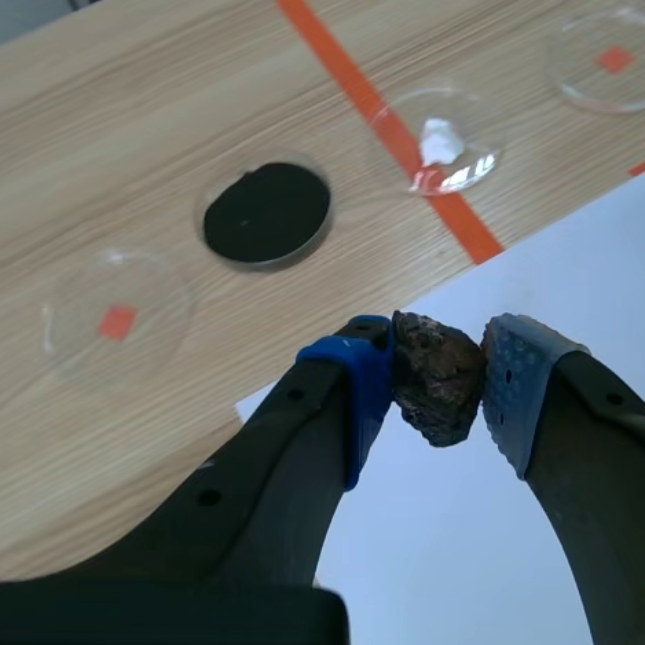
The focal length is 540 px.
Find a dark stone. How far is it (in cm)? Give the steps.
Pixel: (435, 388)
Edges: (438, 323), (441, 448)
Apparent size = sqrt((441 - 438)**2 + (448 - 323)**2) = 125 px
Physical size ~ 3.2 cm
Depth = focal length * physical size / apparent size = 540 * 3.2 / 125 = 13.8 cm
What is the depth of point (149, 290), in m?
0.328
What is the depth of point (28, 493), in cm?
28.5
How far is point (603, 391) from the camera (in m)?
0.100
